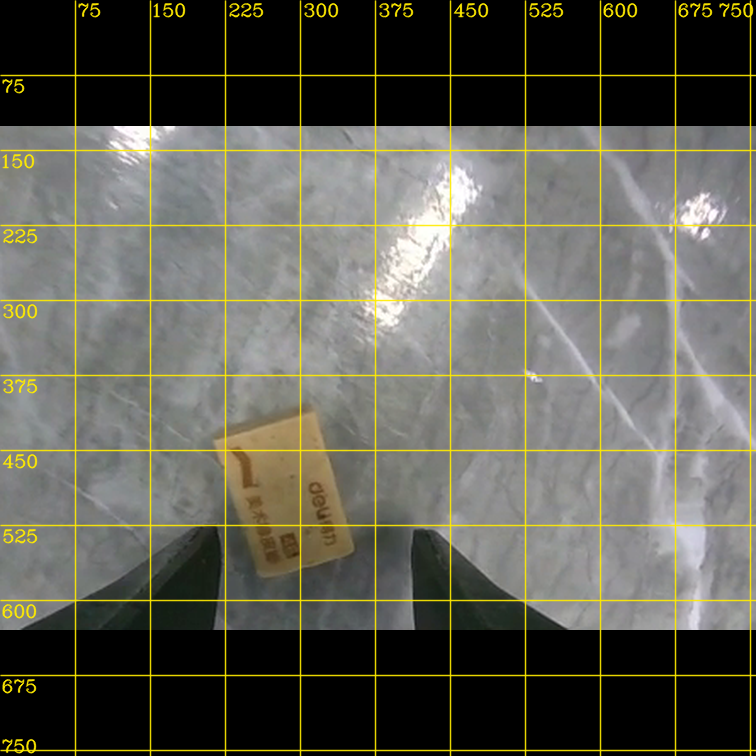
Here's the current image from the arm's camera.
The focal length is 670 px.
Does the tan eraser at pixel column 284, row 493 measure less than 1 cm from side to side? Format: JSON {"value": false}
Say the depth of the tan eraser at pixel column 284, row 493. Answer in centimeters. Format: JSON {"value_cm": 13.9}
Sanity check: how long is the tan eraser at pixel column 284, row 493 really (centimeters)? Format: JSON {"value_cm": 3.3}
